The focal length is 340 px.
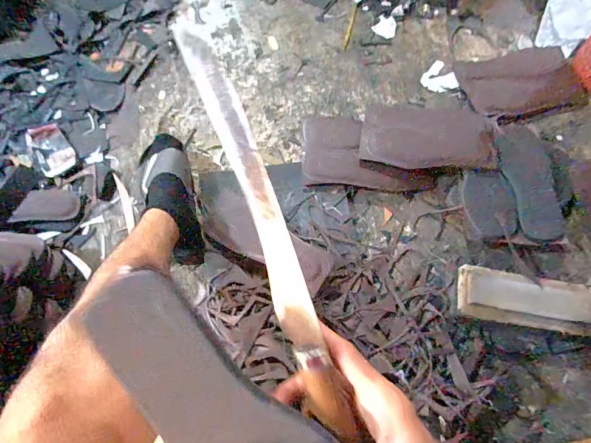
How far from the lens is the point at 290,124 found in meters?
0.768

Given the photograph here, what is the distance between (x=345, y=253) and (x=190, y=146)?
400 millimetres

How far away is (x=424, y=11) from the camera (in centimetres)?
90.2

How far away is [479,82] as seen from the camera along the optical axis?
2.692ft

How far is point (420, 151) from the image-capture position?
0.752 meters

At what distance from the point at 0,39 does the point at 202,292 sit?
0.768 metres

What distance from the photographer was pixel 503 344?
59.1cm

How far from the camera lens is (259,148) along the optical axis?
74.7 centimetres

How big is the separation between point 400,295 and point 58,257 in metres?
0.634

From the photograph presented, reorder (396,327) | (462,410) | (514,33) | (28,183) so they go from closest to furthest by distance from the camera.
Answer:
1. (462,410)
2. (396,327)
3. (28,183)
4. (514,33)

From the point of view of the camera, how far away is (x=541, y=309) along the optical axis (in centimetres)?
59.6

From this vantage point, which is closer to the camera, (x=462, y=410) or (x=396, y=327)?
(x=462, y=410)

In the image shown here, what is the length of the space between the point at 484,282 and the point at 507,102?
40.3 cm

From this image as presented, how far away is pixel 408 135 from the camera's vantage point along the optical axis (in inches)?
30.02

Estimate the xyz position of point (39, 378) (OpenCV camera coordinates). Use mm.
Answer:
(-189, 116, 236)

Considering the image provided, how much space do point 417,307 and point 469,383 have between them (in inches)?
5.42

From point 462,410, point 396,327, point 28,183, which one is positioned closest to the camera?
point 462,410

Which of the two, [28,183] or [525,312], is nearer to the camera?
[525,312]

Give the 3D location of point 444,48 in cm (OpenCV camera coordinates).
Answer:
(35.1, -40.8, 86.3)

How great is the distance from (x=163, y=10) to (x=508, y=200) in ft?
2.898

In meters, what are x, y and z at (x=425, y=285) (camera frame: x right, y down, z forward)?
(0.233, 0.116, 0.634)

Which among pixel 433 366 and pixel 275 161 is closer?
pixel 433 366

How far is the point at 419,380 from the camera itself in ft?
1.782
